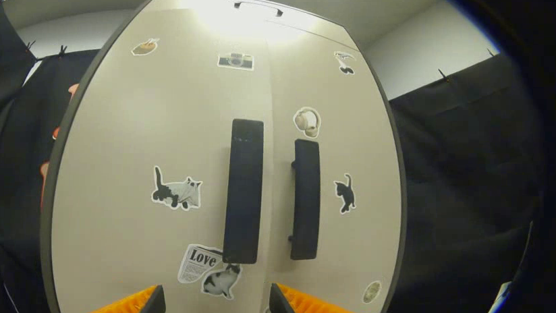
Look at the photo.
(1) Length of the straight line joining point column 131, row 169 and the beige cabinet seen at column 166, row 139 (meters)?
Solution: 0.059
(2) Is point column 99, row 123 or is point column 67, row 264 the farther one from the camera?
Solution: point column 99, row 123
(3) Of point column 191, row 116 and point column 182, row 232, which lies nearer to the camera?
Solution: point column 182, row 232
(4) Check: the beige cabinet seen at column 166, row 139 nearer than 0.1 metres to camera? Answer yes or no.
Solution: No
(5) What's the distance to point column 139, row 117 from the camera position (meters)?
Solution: 0.228
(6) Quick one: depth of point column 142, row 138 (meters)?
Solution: 0.220
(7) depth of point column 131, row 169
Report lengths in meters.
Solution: 0.202
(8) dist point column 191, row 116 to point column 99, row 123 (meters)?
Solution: 0.125
